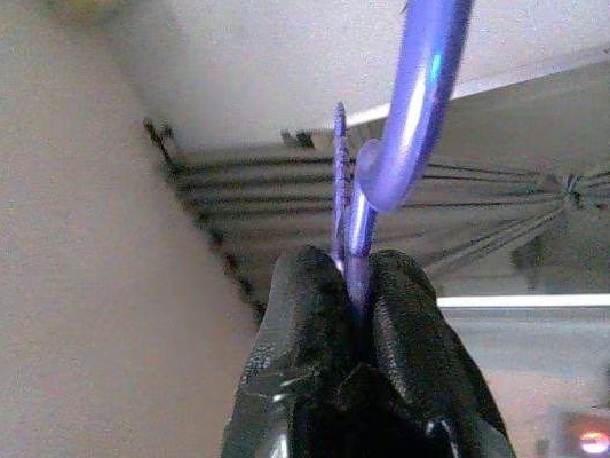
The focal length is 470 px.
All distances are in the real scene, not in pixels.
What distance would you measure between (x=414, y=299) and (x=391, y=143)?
0.027 m

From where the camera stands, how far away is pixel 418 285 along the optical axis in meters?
0.078

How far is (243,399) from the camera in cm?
6.0

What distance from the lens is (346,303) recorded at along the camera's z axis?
0.247 ft

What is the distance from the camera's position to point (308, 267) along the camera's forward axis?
8.1 cm

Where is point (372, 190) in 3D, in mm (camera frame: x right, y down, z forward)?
(10, -6, 67)

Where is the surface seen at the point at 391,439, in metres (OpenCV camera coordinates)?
(0.011, 0.027, 0.059)

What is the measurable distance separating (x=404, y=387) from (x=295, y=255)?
3.6cm

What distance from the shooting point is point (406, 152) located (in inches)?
2.31

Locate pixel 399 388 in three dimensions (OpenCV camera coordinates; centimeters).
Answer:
(1.3, 2.1, 6.1)

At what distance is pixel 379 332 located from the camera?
69 mm

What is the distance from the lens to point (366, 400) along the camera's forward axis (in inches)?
2.43

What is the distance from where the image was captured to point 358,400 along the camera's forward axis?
61mm

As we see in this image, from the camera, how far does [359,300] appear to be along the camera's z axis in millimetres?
77
